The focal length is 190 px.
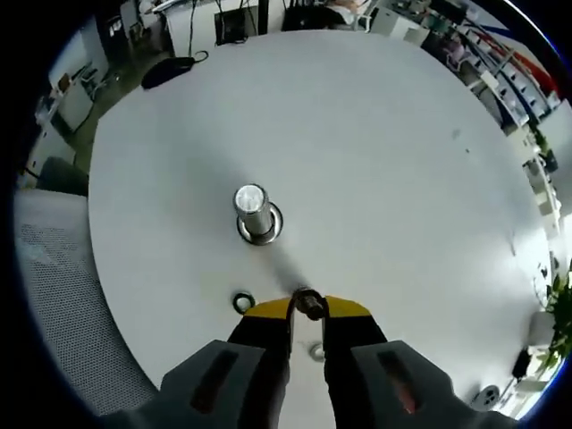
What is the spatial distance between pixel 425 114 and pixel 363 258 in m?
0.291

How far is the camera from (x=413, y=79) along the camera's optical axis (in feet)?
0.985

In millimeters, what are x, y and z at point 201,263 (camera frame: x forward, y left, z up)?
(140, 84, -41)

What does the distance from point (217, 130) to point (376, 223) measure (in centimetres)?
19.5

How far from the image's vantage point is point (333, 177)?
0.180 m

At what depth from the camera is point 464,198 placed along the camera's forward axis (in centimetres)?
20.4

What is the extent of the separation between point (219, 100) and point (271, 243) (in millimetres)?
197

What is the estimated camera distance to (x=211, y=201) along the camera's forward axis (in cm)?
15.7

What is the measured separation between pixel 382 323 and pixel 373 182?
140mm

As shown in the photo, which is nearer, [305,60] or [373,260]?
[373,260]

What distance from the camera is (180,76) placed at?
0.214 meters

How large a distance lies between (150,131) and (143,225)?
133 millimetres

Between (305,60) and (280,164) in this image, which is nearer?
(280,164)

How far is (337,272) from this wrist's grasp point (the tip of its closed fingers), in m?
0.032

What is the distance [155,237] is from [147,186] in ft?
0.198

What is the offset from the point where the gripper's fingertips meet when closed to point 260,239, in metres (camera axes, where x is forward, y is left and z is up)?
(0.013, 0.042, 0.037)

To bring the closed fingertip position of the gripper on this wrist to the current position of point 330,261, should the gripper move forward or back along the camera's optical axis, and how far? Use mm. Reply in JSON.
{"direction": "forward", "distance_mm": 27}

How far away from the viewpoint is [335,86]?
23.1cm

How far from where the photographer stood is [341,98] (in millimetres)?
223

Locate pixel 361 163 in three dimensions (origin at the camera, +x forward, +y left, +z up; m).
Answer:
(0.190, -0.064, 0.055)

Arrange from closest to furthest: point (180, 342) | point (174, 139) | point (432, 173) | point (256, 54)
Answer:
1. point (180, 342)
2. point (174, 139)
3. point (432, 173)
4. point (256, 54)

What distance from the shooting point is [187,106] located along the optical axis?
0.625 feet

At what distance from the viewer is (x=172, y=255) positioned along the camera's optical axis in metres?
0.138

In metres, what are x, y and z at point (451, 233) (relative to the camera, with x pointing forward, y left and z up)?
(0.181, -0.188, -0.024)

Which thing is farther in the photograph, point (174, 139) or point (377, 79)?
point (377, 79)

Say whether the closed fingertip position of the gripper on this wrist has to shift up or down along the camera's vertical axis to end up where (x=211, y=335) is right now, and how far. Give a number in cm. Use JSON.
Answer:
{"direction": "down", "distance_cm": 4.6}

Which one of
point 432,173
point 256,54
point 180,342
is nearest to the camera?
point 180,342
